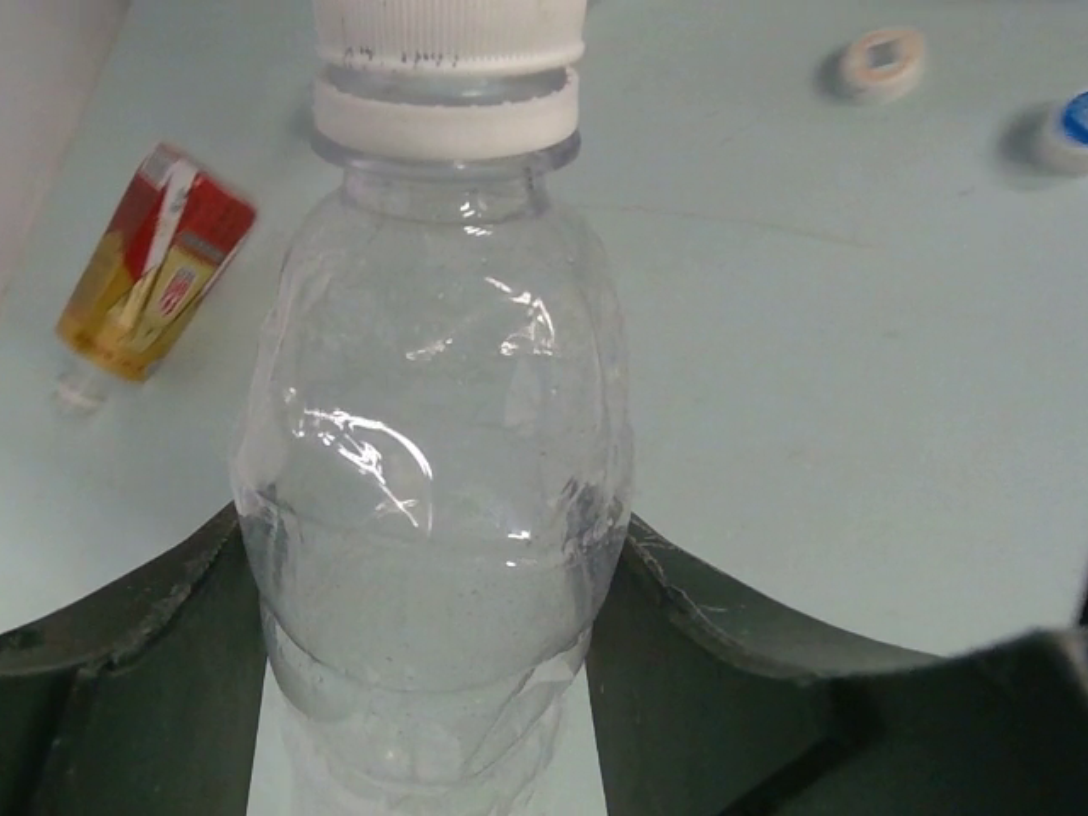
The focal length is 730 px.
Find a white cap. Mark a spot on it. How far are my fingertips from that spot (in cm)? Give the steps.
Where the fingertips would meet: pixel (433, 496), depth: about 14.9 cm
White cap: pixel (463, 38), depth: about 7.0 cm
Forward = object depth - fingertip depth = 7.0 - 14.9 = -7.9 cm
Right of the fingertips: about 0.4 cm
Down from the fingertips: about -5.4 cm
Straight-line distance = sqrt(forward^2 + right^2 + down^2) = sqrt((-7.9)^2 + 0.4^2 + (-5.4)^2) = 9.6 cm
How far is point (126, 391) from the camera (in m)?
0.503
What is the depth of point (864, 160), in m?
0.320
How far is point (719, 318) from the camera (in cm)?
33.2
